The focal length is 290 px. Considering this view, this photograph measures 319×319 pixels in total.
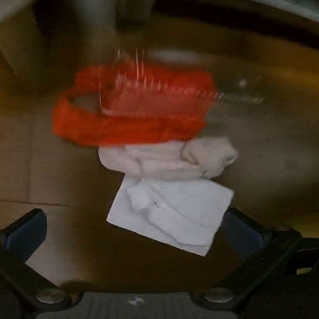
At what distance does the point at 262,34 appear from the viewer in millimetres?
367

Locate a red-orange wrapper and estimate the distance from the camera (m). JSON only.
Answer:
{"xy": [115, 126], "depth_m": 0.276}

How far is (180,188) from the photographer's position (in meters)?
0.314

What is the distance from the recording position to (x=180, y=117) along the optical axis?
11.46 inches

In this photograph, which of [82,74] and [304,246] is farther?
[82,74]

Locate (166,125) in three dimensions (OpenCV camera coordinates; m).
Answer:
(0.007, -0.034, 0.292)

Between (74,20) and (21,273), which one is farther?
(74,20)

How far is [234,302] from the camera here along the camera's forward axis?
58mm

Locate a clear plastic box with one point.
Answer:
(158, 95)

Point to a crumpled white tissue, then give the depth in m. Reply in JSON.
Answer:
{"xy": [169, 160], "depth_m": 0.302}

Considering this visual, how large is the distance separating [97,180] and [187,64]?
17.4 centimetres

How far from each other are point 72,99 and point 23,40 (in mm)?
90

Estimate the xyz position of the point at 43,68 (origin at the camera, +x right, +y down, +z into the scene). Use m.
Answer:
(-0.135, -0.106, 0.303)

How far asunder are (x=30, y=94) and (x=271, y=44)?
0.334m

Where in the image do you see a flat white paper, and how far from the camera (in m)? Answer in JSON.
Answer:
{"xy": [204, 200], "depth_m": 0.324}

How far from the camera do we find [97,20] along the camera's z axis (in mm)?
317

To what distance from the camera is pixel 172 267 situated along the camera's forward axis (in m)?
0.331

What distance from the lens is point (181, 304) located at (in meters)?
0.058

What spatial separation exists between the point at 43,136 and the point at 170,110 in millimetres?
146

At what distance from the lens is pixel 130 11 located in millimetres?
280

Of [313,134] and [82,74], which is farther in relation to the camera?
[313,134]
